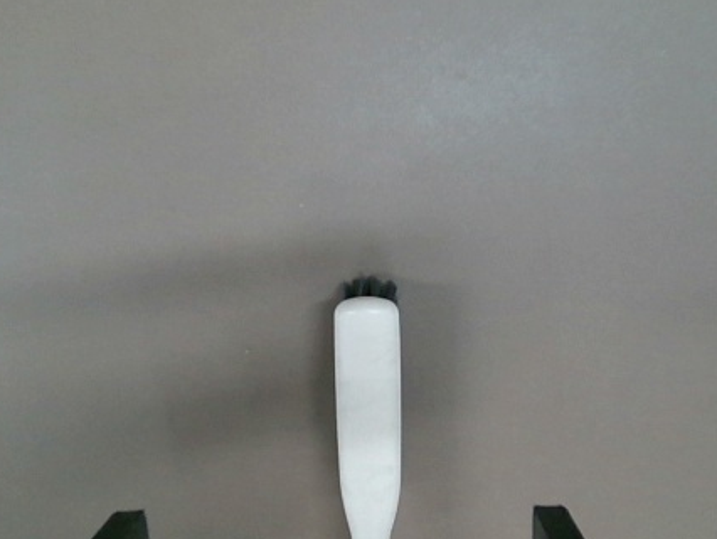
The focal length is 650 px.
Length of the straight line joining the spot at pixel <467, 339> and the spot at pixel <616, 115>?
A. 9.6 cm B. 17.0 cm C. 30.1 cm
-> B.
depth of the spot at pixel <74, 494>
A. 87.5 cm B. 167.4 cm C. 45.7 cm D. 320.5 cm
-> C.
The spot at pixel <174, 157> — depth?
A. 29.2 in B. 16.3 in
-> B.
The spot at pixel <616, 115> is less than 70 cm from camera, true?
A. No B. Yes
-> B.
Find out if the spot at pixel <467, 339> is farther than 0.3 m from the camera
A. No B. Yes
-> B.
